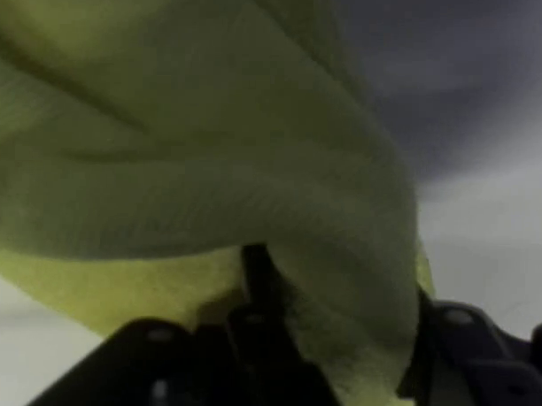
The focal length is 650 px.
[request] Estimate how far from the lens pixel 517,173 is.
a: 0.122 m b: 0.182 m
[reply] b
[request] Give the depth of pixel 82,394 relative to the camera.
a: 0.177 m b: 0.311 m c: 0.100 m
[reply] c
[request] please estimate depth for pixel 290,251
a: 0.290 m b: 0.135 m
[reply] b
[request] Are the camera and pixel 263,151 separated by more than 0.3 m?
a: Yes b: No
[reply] b
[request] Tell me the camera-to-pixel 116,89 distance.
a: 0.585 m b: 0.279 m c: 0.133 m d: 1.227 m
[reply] c
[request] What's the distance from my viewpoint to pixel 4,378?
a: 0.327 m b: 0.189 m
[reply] b
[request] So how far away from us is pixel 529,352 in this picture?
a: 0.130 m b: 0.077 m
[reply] a
